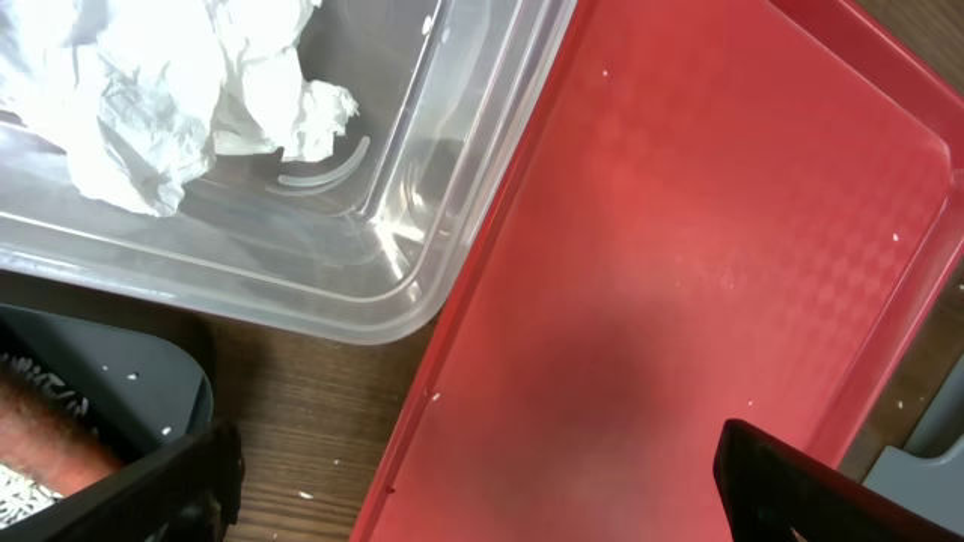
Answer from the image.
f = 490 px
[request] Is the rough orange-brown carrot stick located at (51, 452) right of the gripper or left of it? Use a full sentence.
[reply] Compared with the jaws, the rough orange-brown carrot stick located at (51, 452) is off to the left.
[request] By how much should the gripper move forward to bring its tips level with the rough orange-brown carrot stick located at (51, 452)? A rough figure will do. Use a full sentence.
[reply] Along the tool axis, the rough orange-brown carrot stick located at (51, 452) sits beyond the tool tip by 6 centimetres.
